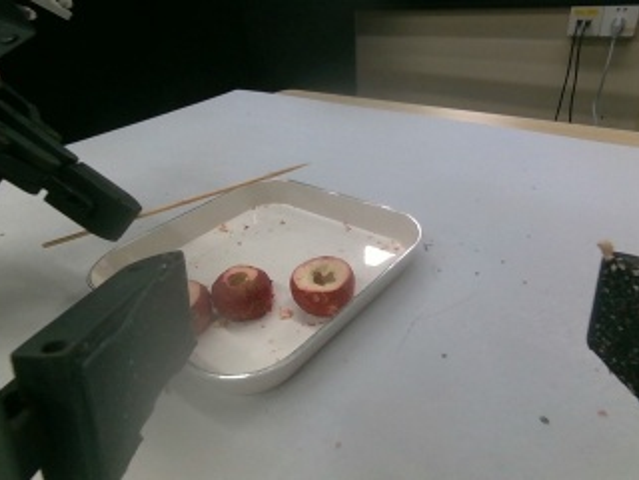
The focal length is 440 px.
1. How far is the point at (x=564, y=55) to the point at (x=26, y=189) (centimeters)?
~144.7 centimeters
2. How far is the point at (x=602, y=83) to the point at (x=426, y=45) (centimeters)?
~57.9 centimeters
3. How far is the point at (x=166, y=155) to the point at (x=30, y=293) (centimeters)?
~22.1 centimeters
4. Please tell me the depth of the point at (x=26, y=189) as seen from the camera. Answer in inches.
~8.6 inches
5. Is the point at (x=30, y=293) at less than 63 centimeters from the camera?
yes
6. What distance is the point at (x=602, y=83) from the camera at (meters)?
~1.220 meters
